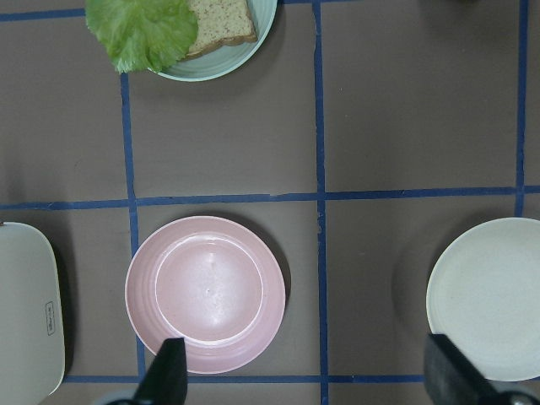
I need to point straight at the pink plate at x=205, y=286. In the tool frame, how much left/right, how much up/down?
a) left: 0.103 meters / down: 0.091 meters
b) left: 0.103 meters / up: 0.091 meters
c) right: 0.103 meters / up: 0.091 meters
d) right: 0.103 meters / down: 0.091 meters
a
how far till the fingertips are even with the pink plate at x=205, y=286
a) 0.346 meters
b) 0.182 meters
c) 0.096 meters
a
